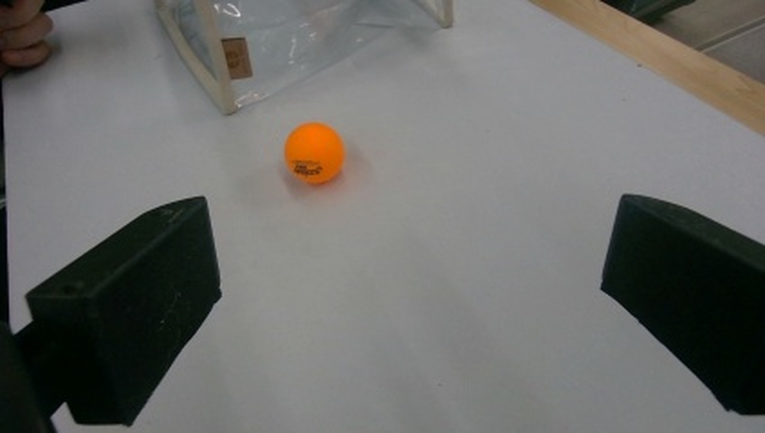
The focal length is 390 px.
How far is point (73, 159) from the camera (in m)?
0.30
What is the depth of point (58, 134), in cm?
31.3
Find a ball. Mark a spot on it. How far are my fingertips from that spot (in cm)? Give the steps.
Where the fingertips would meet: pixel (412, 239), depth ≈ 11.2 cm
Ball: pixel (316, 154), depth ≈ 24.8 cm
Ahead = object depth - fingertip depth = 24.8 - 11.2 = 13.6 cm
Right of the fingertips ≈ -5.0 cm
Down from the fingertips ≈ -4.6 cm
Straight-line distance = √(ahead² + right² + down²) = √(13.6² + (-5.0)² + (-4.6)²) = 15.2 cm
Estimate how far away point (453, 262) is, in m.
0.24
